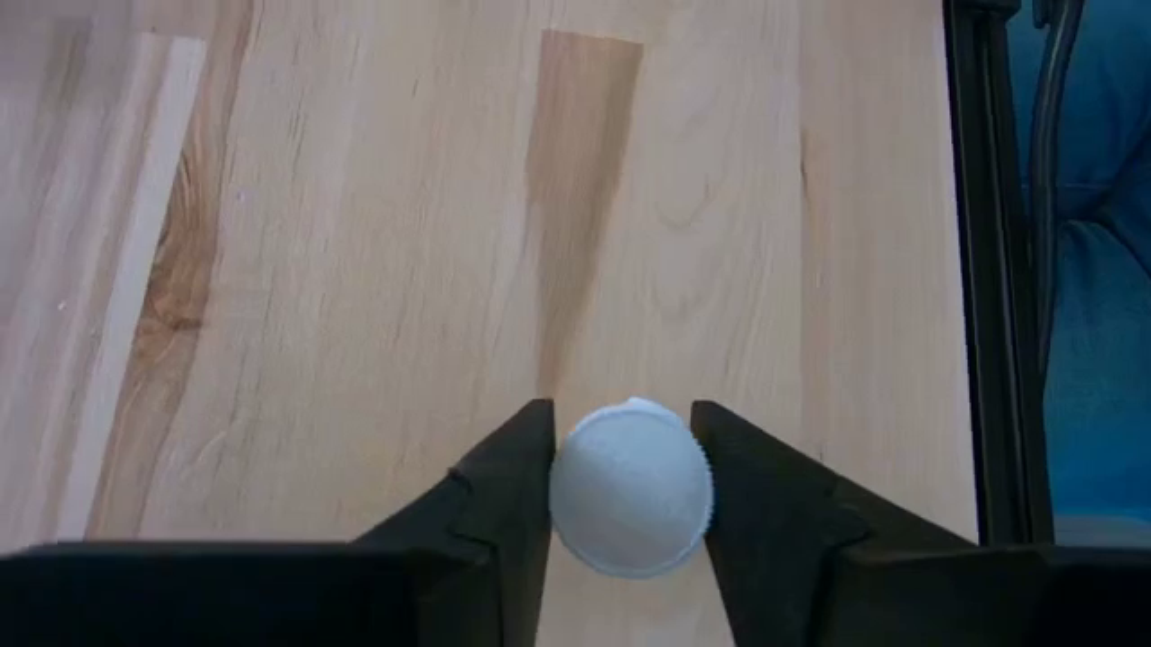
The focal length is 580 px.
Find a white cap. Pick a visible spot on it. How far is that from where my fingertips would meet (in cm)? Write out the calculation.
Where the fingertips would meet: pixel (633, 430), depth ≈ 11.0 cm
White cap: pixel (630, 489), depth ≈ 8.7 cm
Forward = object depth - fingertip depth = 8.7 - 11.0 = -2.3 cm
Right of the fingertips ≈ -0.2 cm
Down from the fingertips ≈ 0.5 cm
Straight-line distance = sqrt(forward^2 + right^2 + down^2) = sqrt((-2.3)^2 + (-0.2)^2 + 0.5^2) = 2.4 cm
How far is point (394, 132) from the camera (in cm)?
17.1
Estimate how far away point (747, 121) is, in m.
0.19
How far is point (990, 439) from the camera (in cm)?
17.3
